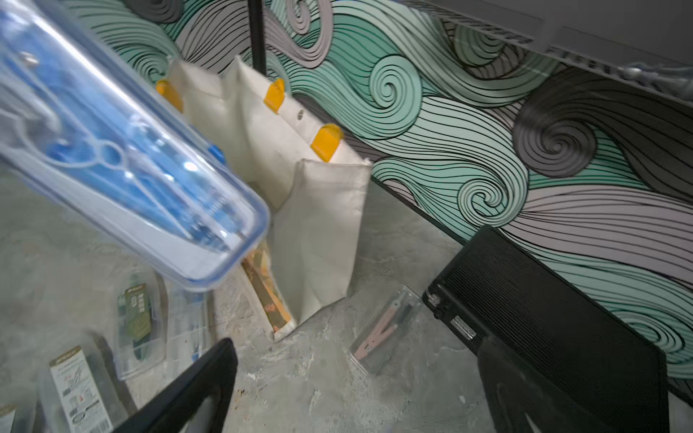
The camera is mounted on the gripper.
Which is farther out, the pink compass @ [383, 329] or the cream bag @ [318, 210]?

the pink compass

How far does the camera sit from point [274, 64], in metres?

about 0.727 metres

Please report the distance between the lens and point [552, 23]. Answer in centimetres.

about 22.6 centimetres

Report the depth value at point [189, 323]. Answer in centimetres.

about 31.8 centimetres

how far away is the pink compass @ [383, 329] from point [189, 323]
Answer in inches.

about 10.6 inches

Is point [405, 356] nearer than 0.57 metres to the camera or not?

yes

